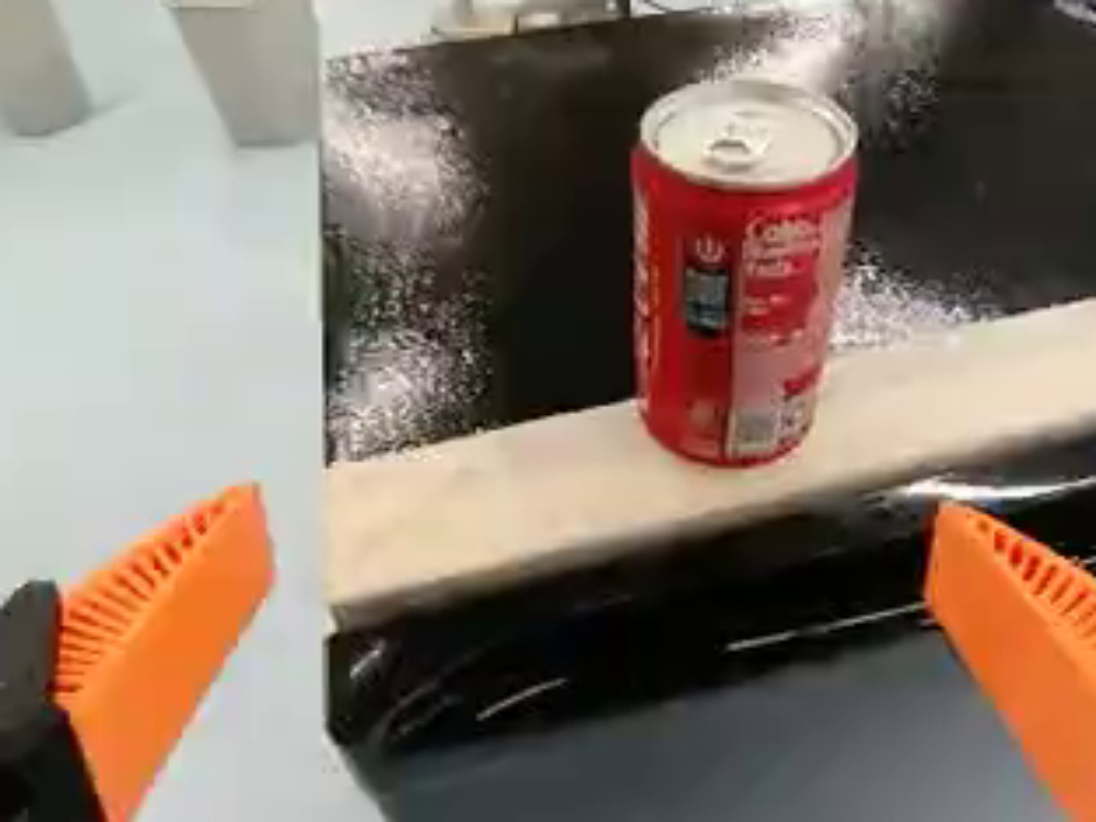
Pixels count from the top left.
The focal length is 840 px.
the can, width
(A) 0.04m (B) 0.12m (C) 0.05m (D) 0.08m
Answer: (C)
From the image, estimate how long the can really is.
(A) 0.01m (B) 0.11m (C) 0.03m (D) 0.06m
Answer: (B)
what is distance of the can to the camera
(A) 0.06m (B) 0.14m (C) 0.21m (D) 0.09m
Answer: (C)
